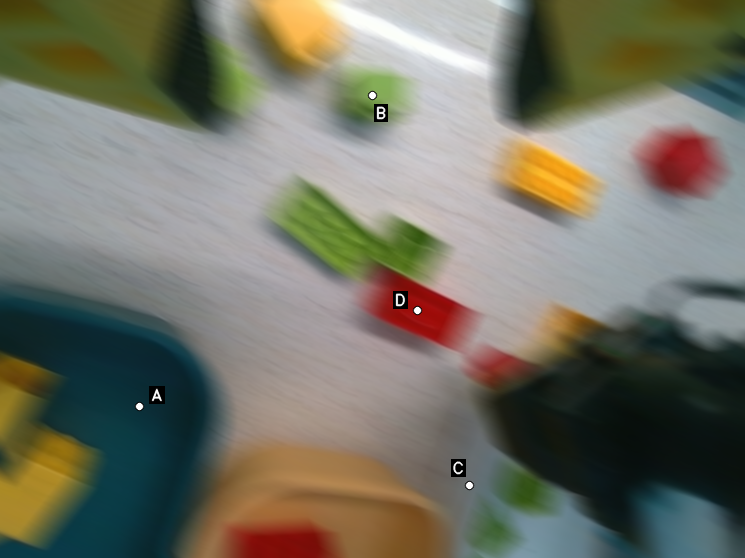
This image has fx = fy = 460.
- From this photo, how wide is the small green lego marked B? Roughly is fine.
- About 1 inch.
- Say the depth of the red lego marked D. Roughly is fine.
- About 12 inches.
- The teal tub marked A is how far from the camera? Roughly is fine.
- About 11 inches.
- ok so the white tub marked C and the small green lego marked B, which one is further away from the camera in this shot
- The white tub.
